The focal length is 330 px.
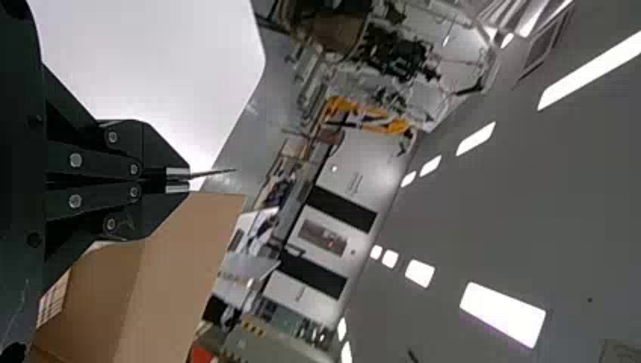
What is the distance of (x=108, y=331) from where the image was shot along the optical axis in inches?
16.43

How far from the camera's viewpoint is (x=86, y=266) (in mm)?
415

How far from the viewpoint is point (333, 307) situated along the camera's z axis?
895.5 centimetres

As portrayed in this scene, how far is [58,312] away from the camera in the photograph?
0.418 m

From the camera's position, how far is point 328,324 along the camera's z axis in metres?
8.937

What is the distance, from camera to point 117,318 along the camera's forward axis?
0.415 meters
